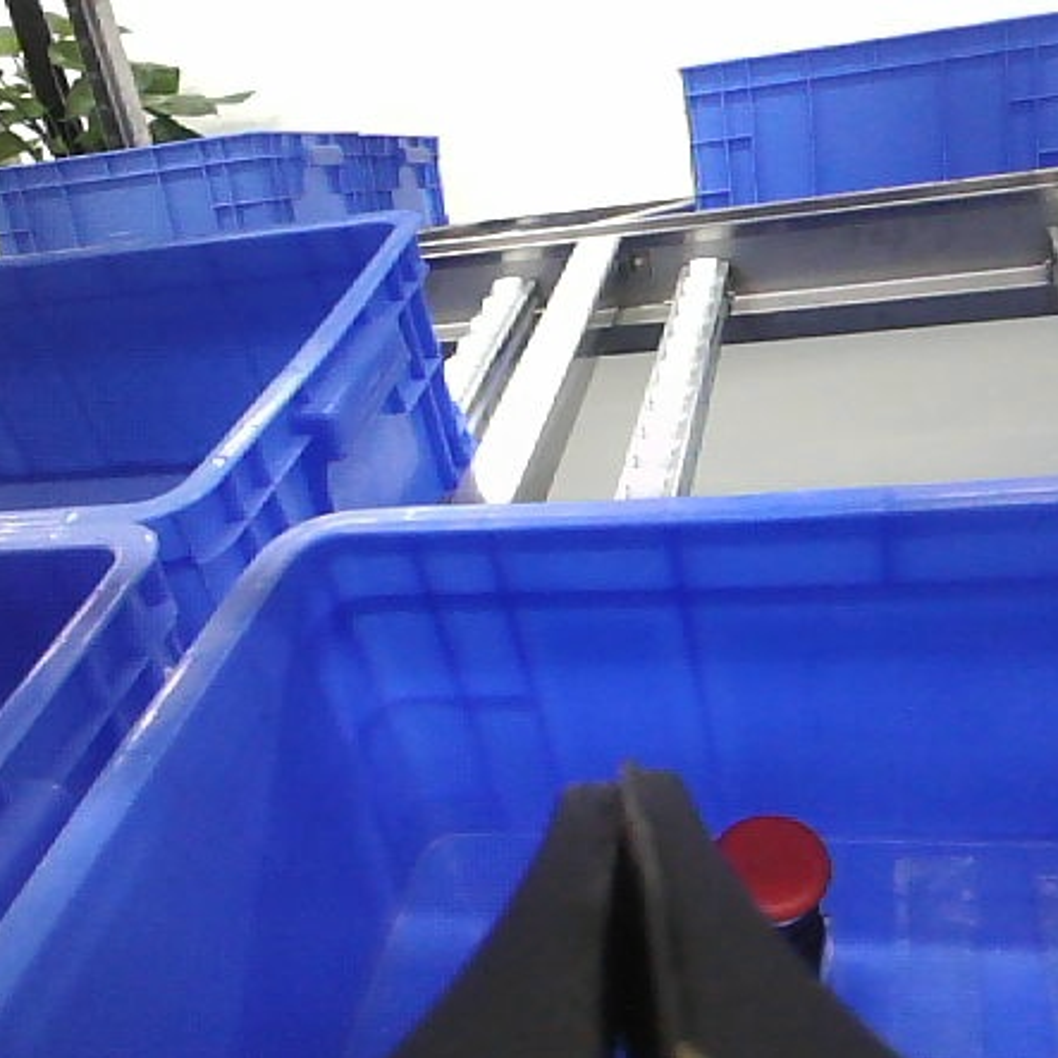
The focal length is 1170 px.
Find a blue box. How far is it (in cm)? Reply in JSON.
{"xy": [216, 185], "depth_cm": 147.9}
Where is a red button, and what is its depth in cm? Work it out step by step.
Position in the image: (774, 853)
Endpoints: (751, 818), (813, 906)
Span in the image = √((813 - 751)² + (906 - 818)²) = 108 px
True span ≈ 3.5 cm
Distance from the camera = focal length × true span / span in the image = 1170 × 3.5 / 108 = 37.9 cm
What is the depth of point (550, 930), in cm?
8.5
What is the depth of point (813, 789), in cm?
45.3
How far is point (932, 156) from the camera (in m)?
1.318
